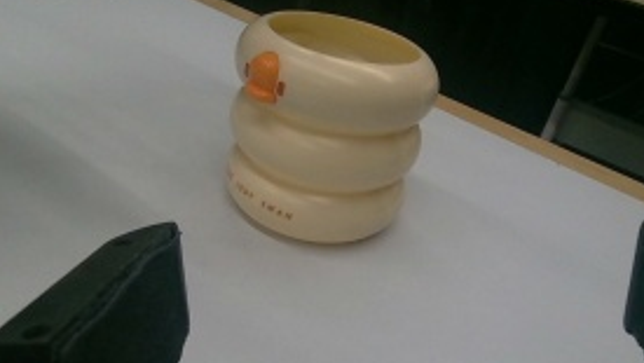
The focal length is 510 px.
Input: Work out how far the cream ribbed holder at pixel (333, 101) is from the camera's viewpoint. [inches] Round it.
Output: The camera is 9 in from the cream ribbed holder at pixel (333, 101).
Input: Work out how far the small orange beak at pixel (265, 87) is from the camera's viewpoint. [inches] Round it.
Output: The camera is 9 in from the small orange beak at pixel (265, 87).
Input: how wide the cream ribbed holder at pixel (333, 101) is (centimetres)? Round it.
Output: My estimate is 9 cm.
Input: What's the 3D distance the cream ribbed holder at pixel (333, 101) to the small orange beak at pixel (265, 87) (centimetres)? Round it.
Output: That's roughly 3 cm.
